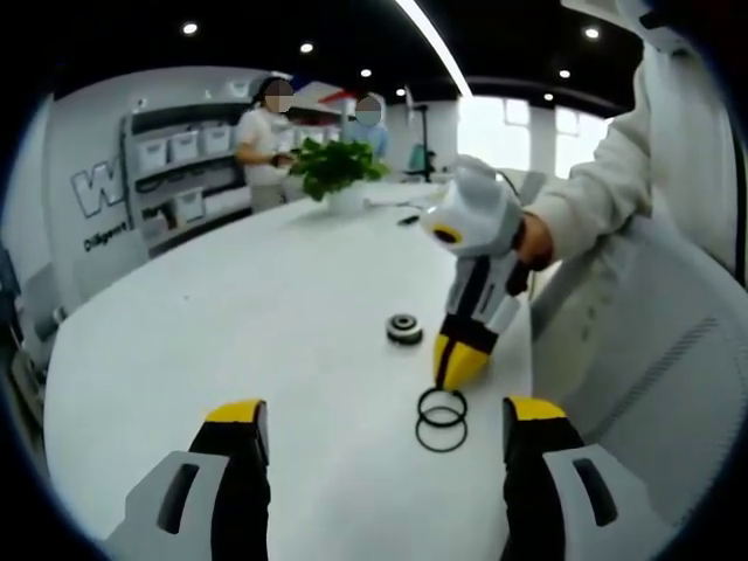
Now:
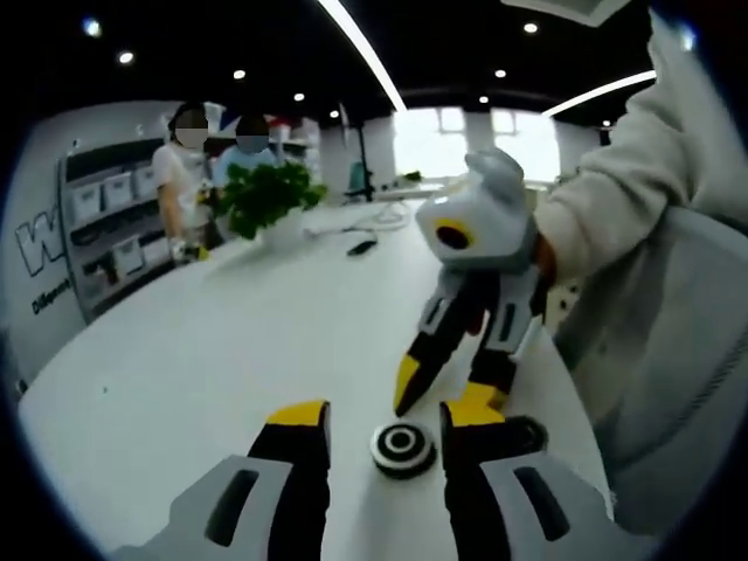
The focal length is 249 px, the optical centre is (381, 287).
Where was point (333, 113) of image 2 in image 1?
[399, 92]
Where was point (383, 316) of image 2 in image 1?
[414, 266]
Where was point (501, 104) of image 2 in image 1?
[566, 103]
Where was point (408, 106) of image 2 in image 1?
[474, 93]
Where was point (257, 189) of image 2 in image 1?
[328, 161]
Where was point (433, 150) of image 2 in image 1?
[495, 139]
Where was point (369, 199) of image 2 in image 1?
[427, 179]
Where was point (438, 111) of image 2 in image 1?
[504, 102]
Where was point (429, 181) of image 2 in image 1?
hidden
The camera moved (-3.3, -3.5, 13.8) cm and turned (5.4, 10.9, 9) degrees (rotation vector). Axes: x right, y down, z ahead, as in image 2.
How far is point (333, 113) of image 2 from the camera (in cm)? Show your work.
Same point in image 1: (399, 92)
Lens distortion: too large to triangulate
Depth ~ 442.3 cm
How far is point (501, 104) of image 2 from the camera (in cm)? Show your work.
Same point in image 1: (566, 103)
Lens distortion: too large to triangulate
Depth ~ 381.9 cm
